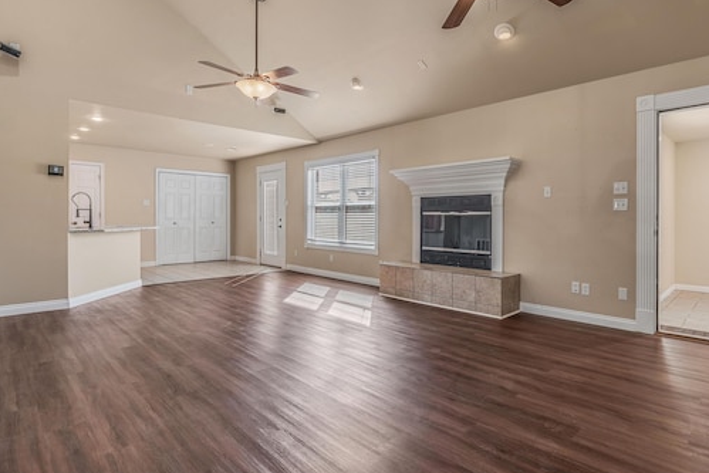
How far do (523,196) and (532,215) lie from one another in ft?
0.81

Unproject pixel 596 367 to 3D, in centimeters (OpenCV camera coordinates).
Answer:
(184, 99, 296)

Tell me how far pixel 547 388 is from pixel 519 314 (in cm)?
211

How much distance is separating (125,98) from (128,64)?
0.44m

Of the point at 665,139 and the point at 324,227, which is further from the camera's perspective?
the point at 324,227

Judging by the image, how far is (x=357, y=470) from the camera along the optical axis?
1.80m

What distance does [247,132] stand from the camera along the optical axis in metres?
6.88

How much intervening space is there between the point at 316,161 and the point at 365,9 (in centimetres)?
379

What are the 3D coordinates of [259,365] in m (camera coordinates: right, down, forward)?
(-0.72, 0.99, 3.11)

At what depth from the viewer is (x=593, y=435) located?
203 centimetres

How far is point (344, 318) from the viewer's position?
14.7 feet

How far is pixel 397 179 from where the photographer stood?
245 inches

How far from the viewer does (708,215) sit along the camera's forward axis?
19.5 ft

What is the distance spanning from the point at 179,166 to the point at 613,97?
8.53m

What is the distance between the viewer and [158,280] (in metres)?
7.17

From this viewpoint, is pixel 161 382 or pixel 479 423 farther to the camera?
pixel 161 382

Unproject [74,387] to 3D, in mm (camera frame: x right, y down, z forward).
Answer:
(-1866, 1007, 2782)

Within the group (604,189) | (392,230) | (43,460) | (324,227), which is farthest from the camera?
(324,227)

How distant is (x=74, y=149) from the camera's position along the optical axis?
7953mm

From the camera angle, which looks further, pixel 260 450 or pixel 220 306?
pixel 220 306

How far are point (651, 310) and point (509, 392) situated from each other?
2230mm

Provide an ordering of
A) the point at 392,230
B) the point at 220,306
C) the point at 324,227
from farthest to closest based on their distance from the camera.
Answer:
the point at 324,227 → the point at 392,230 → the point at 220,306

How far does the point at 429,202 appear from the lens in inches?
225
